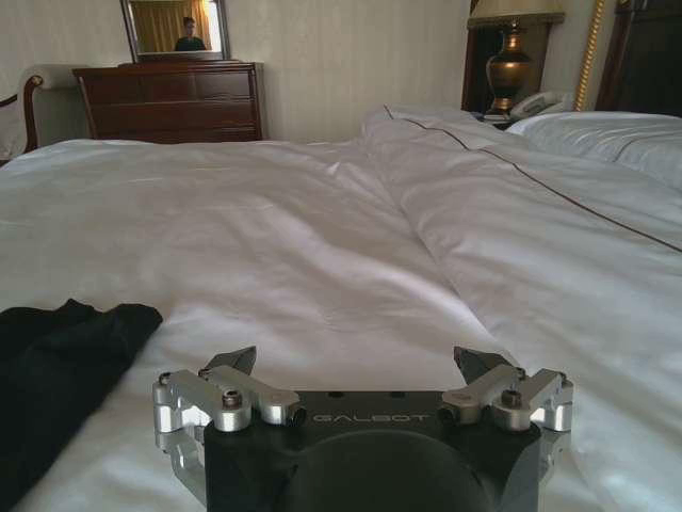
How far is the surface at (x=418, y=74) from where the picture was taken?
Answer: 3.21 m
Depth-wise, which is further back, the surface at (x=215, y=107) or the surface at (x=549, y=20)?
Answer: the surface at (x=215, y=107)
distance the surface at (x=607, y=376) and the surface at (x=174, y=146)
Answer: 1.31 m
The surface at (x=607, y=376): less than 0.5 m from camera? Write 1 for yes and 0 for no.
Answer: 1
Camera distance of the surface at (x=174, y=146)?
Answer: 1.31 m
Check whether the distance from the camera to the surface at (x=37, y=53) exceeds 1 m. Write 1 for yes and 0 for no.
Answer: 1
